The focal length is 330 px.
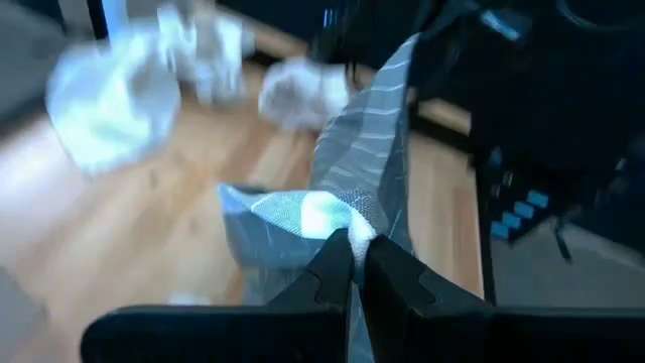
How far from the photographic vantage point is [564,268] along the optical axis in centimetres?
176.3

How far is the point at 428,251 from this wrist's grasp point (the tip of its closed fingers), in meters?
0.450

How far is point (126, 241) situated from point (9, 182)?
0.561 feet

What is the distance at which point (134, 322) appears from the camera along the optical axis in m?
0.033

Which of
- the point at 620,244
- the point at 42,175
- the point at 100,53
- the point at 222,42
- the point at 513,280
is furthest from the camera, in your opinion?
the point at 620,244

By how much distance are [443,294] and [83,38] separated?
2599 millimetres

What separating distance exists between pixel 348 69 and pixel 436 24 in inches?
12.05

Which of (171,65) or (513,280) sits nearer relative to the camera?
(171,65)

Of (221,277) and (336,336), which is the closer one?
(336,336)

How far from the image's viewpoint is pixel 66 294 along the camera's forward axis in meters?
0.346

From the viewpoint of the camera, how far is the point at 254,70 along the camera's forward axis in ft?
2.371

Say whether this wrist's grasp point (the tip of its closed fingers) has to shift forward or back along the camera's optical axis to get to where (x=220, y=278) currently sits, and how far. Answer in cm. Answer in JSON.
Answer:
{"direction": "forward", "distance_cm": 29.5}

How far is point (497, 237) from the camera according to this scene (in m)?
0.835

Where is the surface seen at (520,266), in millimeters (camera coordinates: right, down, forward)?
(1016, 427, 1681)

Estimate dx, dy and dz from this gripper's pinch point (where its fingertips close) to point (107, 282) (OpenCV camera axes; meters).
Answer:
(-0.256, 0.092, 0.256)

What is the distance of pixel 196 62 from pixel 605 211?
7.379ft

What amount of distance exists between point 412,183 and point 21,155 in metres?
0.608

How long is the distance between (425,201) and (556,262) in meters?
1.655

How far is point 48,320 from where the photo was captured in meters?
0.327

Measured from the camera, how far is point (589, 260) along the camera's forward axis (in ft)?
6.122

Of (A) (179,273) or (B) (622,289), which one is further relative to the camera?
(B) (622,289)

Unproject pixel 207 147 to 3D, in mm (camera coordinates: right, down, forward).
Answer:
(-195, -61, 539)

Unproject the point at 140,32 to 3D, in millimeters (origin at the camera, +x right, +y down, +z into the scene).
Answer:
(-338, -278, 593)

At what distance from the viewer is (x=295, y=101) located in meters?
0.614

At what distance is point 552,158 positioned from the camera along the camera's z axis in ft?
2.228

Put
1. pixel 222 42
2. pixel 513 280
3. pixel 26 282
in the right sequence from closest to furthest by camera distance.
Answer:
pixel 26 282 < pixel 222 42 < pixel 513 280

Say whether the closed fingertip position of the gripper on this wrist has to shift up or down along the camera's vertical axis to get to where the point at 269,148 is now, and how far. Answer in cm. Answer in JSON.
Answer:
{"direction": "up", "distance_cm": 8.2}
